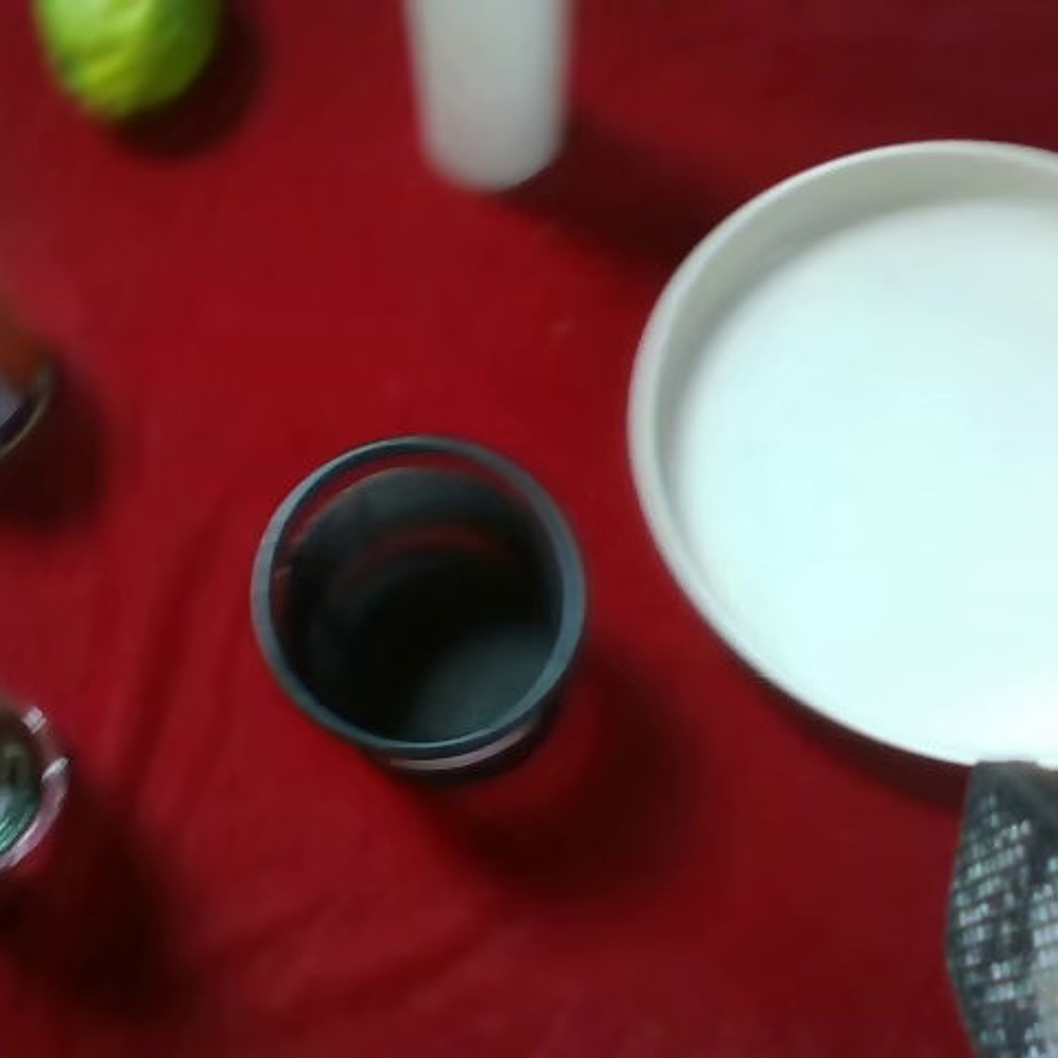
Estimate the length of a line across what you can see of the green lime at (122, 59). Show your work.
Physical size: about 5.8 cm
Edges: (49, 59), (208, 59)
Size in pixels = 208 - 49 = 159 px
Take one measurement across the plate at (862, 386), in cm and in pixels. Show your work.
Physical size: about 19.7 cm
Edges: (861, 155), (861, 732)
Size in pixels = 732 - 155 = 577 px
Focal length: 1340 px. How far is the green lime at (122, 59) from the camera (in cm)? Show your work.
Distance from the camera = focal length * physical size / size in pixels = 1340 * 5.8 / 159 = 48.9 cm
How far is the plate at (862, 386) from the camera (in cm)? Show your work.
Distance from the camera = focal length * physical size / size in pixels = 1340 * 19.7 / 577 = 45.8 cm
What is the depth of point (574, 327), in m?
0.48
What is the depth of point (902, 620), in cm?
43.9
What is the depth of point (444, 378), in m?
0.48
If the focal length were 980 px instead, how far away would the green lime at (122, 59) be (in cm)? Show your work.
Distance from the camera = focal length * physical size / size in pixels = 980 * 5.8 / 159 = 35.7 cm
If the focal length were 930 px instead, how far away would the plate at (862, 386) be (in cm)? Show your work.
Distance from the camera = focal length * physical size / size in pixels = 930 * 19.7 / 577 = 31.8 cm
